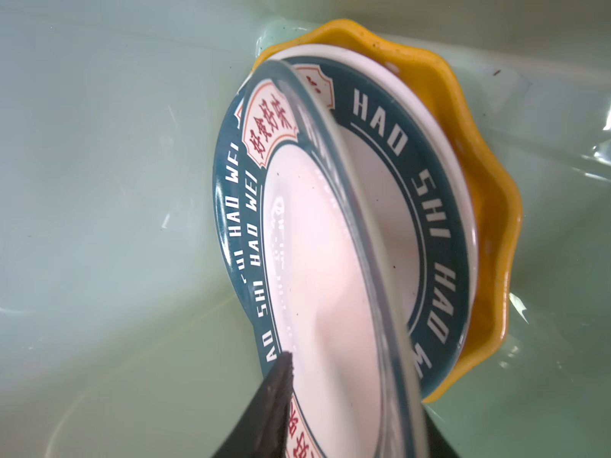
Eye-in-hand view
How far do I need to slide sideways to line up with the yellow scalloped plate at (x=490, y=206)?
Right: 5.7 cm
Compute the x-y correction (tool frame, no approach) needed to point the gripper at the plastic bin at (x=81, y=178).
Left: 13.7 cm and up: 4.2 cm
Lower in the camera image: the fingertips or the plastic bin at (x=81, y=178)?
The fingertips
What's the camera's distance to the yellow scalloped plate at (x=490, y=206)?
9.1 cm
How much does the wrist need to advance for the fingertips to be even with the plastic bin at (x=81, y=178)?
7.6 cm
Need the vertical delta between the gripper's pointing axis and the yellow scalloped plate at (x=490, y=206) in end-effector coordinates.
Up: 5.0 cm
